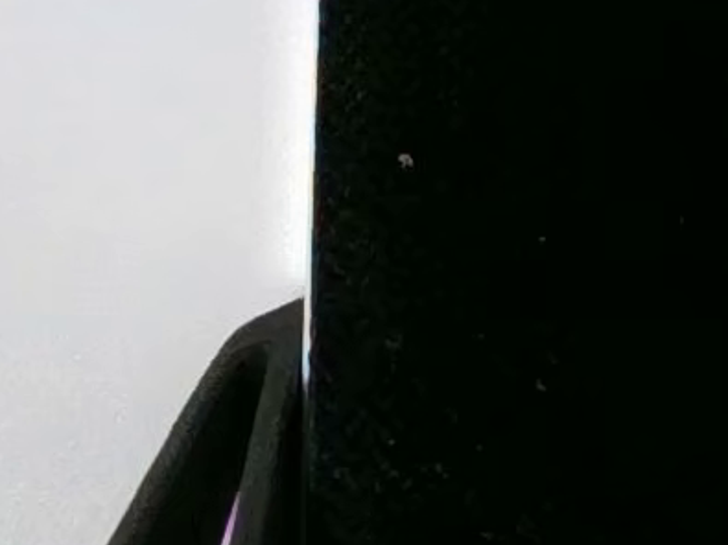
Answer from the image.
- what is distance of the black block @ x=622, y=188 to the camera
Give it in inches.
= 3.7
- What's the camera depth reading for the point at x=373, y=477, in inches?
= 3.8
- what is distance of the point at x=446, y=409 to the camera
Give it in inches.
= 3.7
- The point at x=8, y=15 vs the point at x=190, y=542: is the first one nearer the camera? Answer yes or no.
= no
